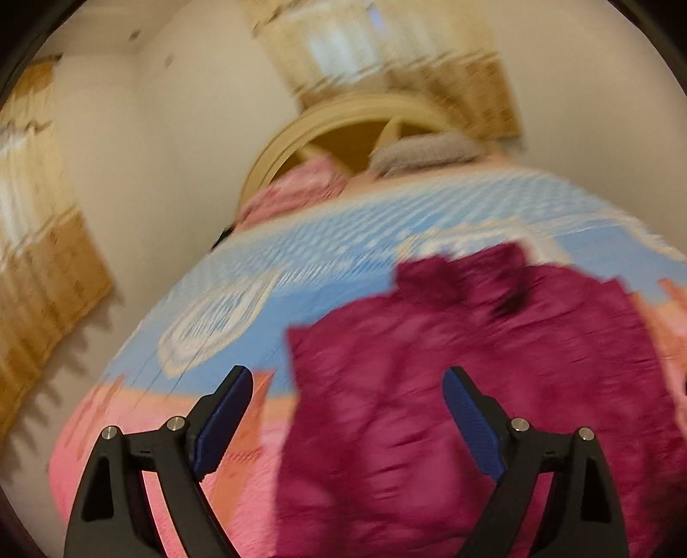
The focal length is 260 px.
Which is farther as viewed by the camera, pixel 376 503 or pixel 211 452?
pixel 376 503

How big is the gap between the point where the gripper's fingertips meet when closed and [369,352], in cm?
15.2

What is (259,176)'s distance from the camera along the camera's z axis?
1.612m

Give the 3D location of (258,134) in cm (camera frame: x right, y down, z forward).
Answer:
(-59.3, -109.8, 148.9)

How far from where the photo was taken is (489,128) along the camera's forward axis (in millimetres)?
1215

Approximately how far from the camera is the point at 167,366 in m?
0.435

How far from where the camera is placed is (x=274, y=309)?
1.582 feet

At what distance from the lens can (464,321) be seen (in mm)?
279

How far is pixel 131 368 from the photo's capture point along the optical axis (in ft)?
1.531

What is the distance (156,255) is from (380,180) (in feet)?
5.245

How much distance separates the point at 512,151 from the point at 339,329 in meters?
1.811

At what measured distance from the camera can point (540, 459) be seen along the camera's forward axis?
47 mm

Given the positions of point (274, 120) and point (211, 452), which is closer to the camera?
point (211, 452)

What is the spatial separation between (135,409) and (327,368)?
1.312 ft

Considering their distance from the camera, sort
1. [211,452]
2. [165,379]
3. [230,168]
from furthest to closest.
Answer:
1. [230,168]
2. [165,379]
3. [211,452]

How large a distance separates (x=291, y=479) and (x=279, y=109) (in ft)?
6.144

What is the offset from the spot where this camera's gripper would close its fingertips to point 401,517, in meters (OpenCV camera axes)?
(0.039, 0.119, 0.003)

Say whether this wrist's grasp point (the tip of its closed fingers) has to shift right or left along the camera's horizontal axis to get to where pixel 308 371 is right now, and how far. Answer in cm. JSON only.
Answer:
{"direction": "left", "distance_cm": 3.9}

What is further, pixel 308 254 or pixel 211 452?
pixel 308 254

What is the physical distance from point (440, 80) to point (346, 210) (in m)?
1.186

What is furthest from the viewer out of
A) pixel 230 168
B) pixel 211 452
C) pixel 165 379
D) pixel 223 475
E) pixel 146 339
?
pixel 230 168

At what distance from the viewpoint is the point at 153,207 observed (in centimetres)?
151.7

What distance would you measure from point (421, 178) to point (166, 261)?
5.850 feet

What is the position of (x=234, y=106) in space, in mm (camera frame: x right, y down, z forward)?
(-770, -1314, 1374)

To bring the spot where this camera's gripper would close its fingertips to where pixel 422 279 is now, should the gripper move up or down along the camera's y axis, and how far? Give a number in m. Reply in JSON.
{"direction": "up", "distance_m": 0.055}

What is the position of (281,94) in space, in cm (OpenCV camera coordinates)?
(-42.1, -131.7, 132.4)

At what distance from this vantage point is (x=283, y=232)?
3.106 feet
